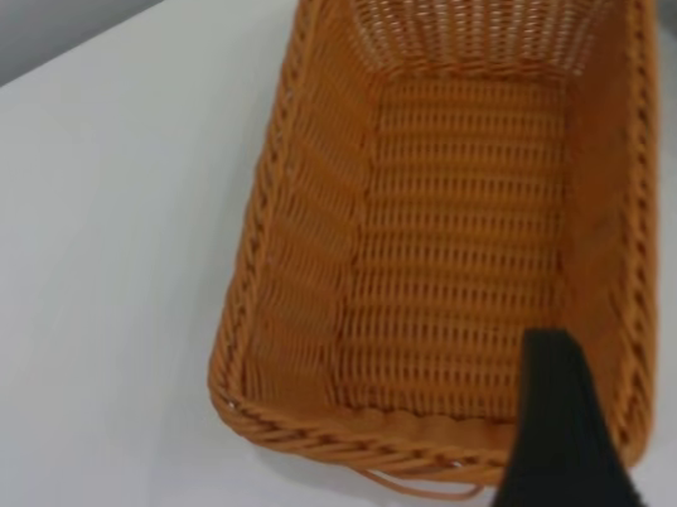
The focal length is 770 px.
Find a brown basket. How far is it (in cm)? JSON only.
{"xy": [454, 206], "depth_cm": 47.4}
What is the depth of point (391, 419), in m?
0.41
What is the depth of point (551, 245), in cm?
45.9
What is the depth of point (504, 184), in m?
0.48
